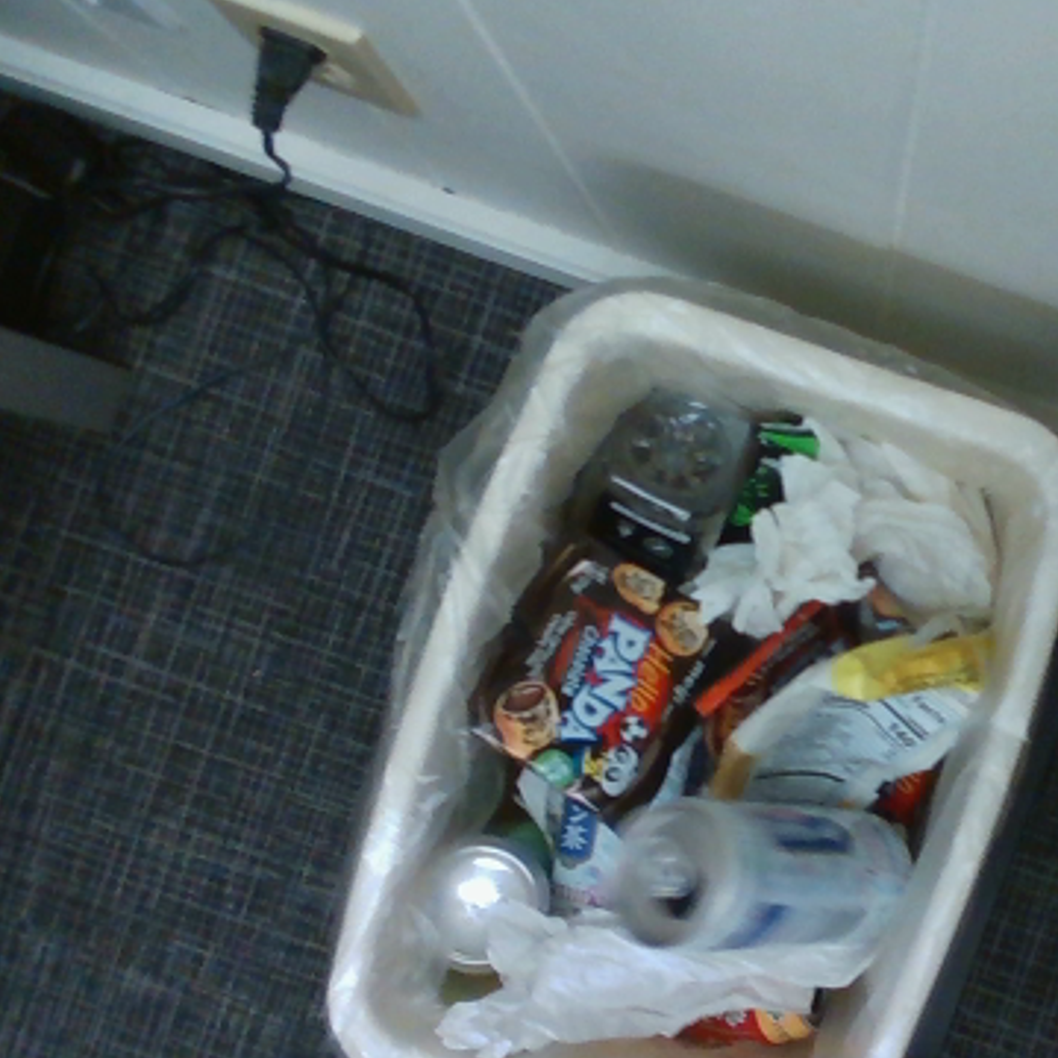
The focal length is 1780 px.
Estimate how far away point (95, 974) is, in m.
1.07
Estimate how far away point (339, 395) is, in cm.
105.8
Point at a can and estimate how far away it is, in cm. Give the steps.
Position in the image: (712, 874)
Edges: (757, 946), (767, 805)
Apparent size = sqrt((767 - 757)^2 + (946 - 805)^2) = 141 px
Physical size ≈ 5.1 cm
Distance from the camera = focal length * physical size / apparent size = 1780 * 5.1 / 141 = 64.4 cm
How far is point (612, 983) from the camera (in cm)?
71.0
